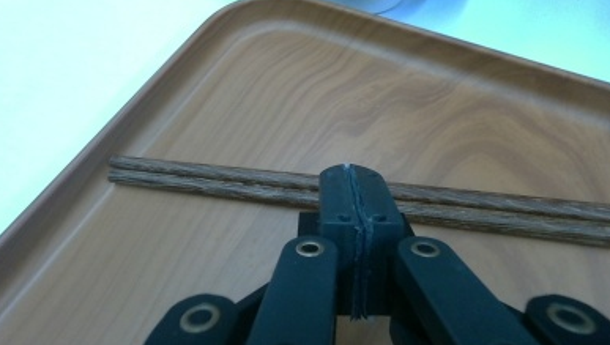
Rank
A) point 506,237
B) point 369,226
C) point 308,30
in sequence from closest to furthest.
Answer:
1. point 369,226
2. point 506,237
3. point 308,30

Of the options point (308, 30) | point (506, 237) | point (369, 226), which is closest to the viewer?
point (369, 226)

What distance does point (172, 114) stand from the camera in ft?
0.443

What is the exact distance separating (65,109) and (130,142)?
0.043 m

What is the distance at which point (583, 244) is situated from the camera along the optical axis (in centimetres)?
10.3

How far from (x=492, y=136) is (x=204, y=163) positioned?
0.347 feet

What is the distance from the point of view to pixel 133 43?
16.1 centimetres

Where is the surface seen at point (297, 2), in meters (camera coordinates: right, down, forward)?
(-0.003, -0.075, 0.150)

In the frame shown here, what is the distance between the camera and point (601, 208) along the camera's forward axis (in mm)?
107

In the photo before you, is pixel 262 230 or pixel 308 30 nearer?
pixel 262 230

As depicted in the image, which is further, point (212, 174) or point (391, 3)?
point (391, 3)

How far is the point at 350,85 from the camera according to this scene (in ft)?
0.452

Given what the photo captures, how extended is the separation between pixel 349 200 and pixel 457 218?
4.9cm

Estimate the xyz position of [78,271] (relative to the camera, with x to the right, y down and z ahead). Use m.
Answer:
(-0.072, 0.032, 0.108)

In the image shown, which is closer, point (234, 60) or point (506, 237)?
point (506, 237)

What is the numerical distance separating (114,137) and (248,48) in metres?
0.067

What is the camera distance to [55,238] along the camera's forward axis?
0.112 m

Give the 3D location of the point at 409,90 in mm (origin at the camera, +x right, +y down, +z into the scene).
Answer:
(41, -33, 135)

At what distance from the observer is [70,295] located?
0.345ft

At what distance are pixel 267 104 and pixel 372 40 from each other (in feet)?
0.177

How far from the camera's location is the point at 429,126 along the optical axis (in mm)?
126

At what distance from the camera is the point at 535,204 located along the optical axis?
109 millimetres

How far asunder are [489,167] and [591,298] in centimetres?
4.7
